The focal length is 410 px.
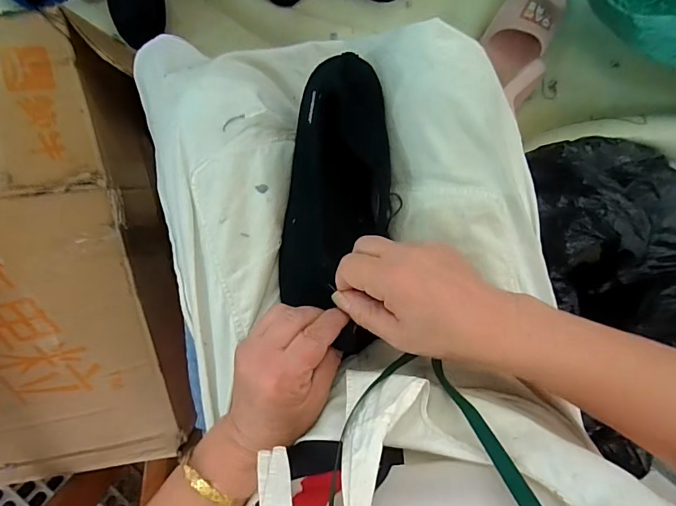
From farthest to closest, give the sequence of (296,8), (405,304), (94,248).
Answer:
(296,8)
(94,248)
(405,304)

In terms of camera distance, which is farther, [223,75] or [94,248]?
[94,248]

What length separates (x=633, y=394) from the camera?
26.2 centimetres

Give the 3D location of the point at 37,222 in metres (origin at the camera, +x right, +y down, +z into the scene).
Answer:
(-0.351, -0.036, 0.479)

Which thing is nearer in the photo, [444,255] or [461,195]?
[444,255]

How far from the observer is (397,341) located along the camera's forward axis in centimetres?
28.5

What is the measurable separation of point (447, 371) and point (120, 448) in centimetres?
45.5

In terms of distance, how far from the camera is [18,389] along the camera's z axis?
0.505 meters

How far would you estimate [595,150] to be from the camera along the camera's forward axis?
2.154ft

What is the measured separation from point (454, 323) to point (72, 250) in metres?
0.458

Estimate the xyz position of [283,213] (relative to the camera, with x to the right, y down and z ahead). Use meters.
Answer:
(-0.047, -0.034, 0.351)

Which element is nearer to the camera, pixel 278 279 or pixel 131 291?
pixel 278 279

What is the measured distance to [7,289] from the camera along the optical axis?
478mm

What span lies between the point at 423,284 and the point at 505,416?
3.87 inches

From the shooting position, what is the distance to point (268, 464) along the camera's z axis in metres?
0.235

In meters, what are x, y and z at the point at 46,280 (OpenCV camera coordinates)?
(-0.345, 0.033, 0.487)

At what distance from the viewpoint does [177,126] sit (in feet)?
1.090

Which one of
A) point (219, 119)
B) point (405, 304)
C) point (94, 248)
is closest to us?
point (405, 304)

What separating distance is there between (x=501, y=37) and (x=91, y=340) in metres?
0.797

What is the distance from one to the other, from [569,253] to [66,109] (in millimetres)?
639

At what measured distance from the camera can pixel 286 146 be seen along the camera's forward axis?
1.156 feet

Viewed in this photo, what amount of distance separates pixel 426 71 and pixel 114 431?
1.834 feet

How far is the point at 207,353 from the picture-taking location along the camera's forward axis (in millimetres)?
358
